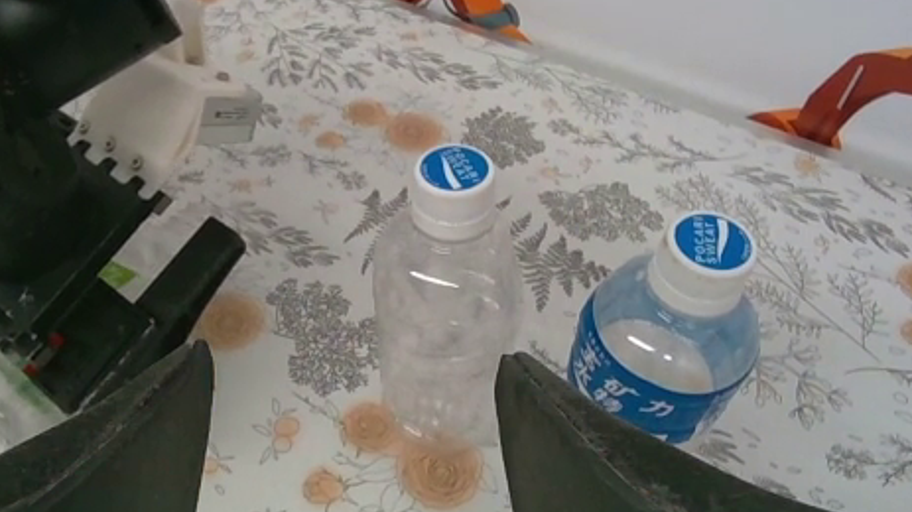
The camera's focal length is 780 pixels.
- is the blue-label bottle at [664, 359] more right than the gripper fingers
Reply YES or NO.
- YES
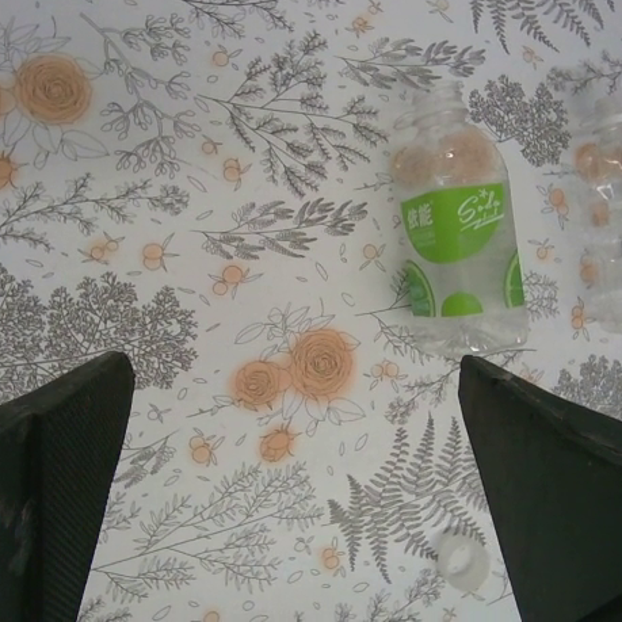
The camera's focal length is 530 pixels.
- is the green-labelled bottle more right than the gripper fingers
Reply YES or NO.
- YES
